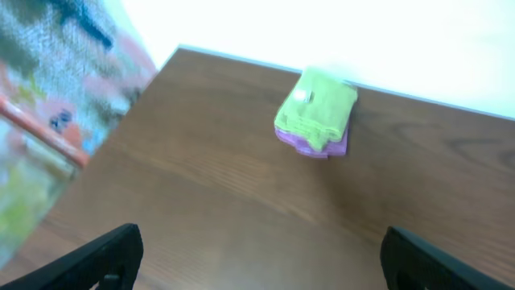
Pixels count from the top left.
> Please work out how wide the cloth seen at (314, 119) is.
(A) 0.120m (B) 0.060m (C) 0.030m (D) 0.242m
(A) 0.120m
